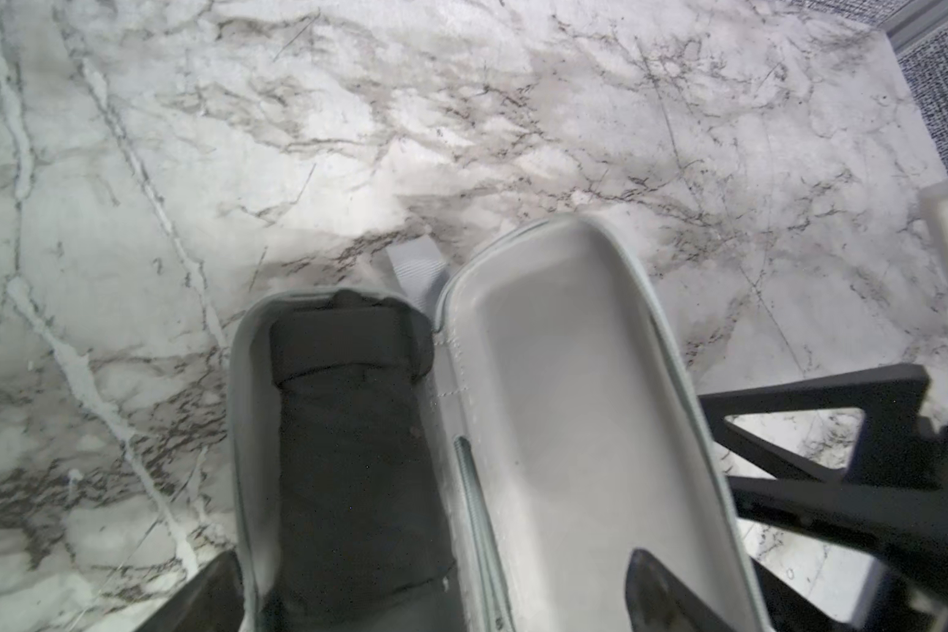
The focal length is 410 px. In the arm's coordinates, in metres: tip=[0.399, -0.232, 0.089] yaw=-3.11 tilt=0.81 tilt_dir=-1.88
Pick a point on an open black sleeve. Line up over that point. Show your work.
Open black sleeve: pixel (245, 447)
Where the gripper would land: (358, 523)
Gap right in the image ~ -0.046 m
Gap up in the image ~ 0.028 m
Image right, in the arm's axes = (cos(yaw), sin(yaw)) = (cos(-3.11), sin(-3.11)) = (-1.000, -0.032)
Image up, in the arm's axes = (-sin(yaw), cos(yaw)) = (0.032, -1.000)
Move = gap right * image right + gap up * image up = -0.046 * (-1.000, -0.032) + 0.028 * (0.032, -1.000) = (0.047, -0.027) m
Goal = tip + move = (0.399, -0.232) + (0.047, -0.027) = (0.446, -0.259) m
Distance to move = sqrt(0.047**2 + (-0.027)**2) = 0.054 m
Lined up before moving (within 0.02 m)? 0.054 >= 0.02, so no
